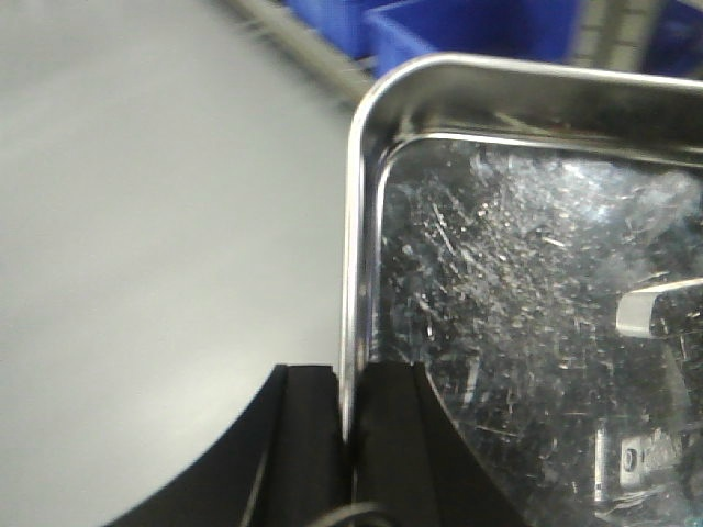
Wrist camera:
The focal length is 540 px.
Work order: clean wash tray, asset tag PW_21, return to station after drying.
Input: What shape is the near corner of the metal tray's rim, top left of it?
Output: Rounded
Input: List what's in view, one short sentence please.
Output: A scuffed metal tray with some items in it, dark gripper fingers, a pale work surface and blue bins at the back.
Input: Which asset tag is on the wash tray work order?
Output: The asset tag is PW_21.
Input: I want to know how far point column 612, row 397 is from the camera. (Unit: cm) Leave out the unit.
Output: 18
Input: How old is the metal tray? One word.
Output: Unknown
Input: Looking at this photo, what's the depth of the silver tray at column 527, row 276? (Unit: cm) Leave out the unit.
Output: 18
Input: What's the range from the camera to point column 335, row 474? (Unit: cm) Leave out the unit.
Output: 9
